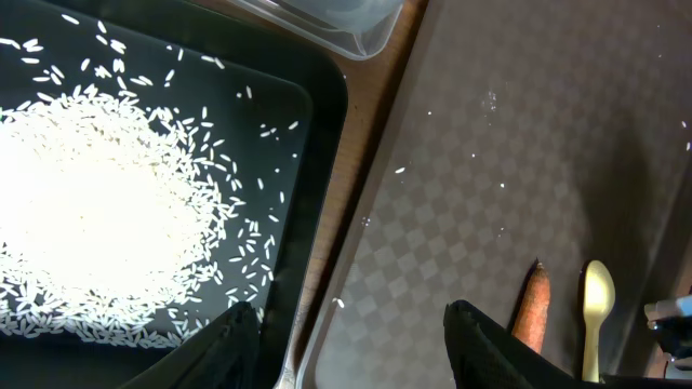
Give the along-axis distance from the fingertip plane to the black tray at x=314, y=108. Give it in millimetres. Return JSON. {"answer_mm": 139}
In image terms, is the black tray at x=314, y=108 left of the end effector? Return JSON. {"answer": true}
